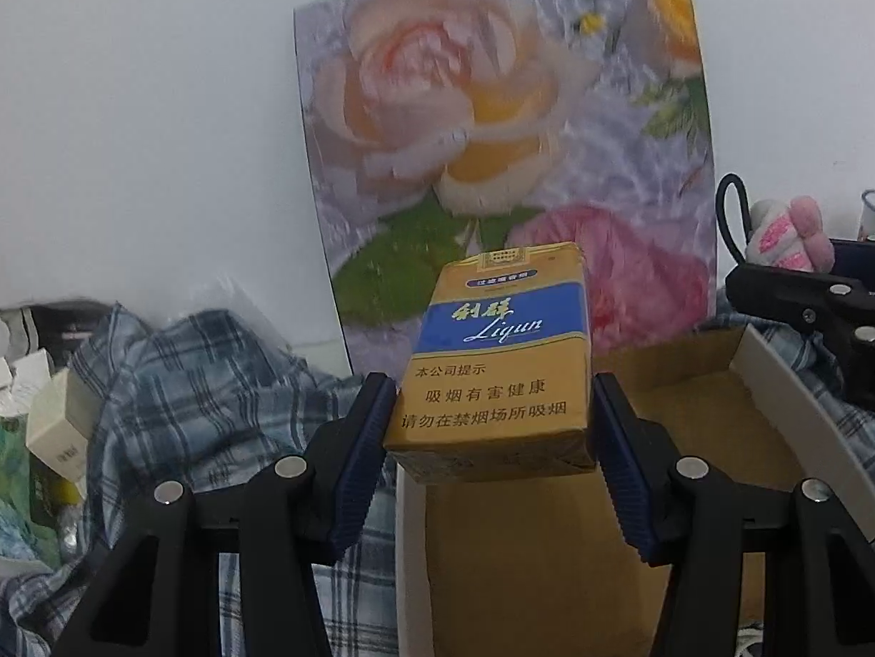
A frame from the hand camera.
compared to the blue plaid cloth at (206, 379), the gold-and-blue cigarette pack at (496, 365) is more to the right in this shot.
the gold-and-blue cigarette pack at (496, 365) is the destination; in depth from the camera, the blue plaid cloth at (206, 379) goes closer
